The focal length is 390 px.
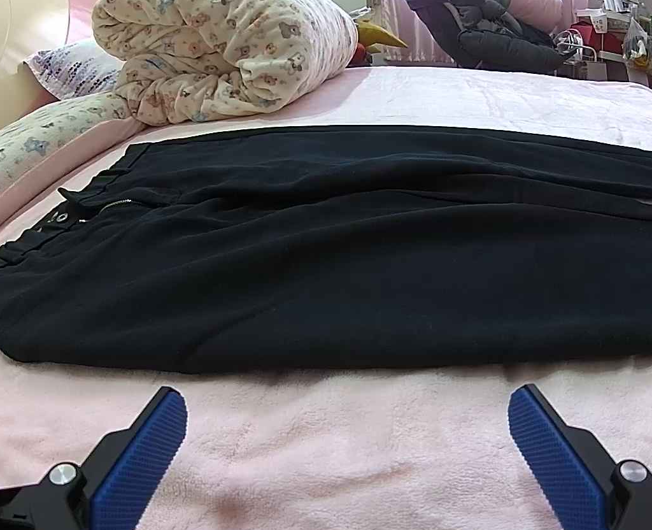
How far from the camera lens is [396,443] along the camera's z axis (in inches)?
5.21

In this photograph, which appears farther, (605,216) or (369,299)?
(605,216)

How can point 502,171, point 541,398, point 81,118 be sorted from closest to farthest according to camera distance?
point 541,398
point 502,171
point 81,118

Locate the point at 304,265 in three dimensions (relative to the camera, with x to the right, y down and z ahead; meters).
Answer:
(-0.013, 0.001, 0.238)

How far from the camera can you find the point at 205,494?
120 millimetres

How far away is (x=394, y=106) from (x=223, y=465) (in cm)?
67.7

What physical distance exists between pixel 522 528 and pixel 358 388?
89mm

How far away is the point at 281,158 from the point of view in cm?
41.5

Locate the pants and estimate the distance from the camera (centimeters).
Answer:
(382,274), 22.4 centimeters

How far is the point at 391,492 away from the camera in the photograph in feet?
0.38

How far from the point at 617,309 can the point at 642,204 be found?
181 millimetres

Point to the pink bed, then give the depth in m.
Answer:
[351,503], 0.112 m

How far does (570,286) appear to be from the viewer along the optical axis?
200 millimetres

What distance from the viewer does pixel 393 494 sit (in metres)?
0.11

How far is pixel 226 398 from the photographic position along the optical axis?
0.16 m

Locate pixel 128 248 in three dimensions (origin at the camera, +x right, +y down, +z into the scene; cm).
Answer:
(-15.7, -1.5, 28.3)

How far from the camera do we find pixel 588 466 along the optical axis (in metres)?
0.06

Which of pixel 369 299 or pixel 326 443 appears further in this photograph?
pixel 369 299

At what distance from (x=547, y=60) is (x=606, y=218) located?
1.57 meters
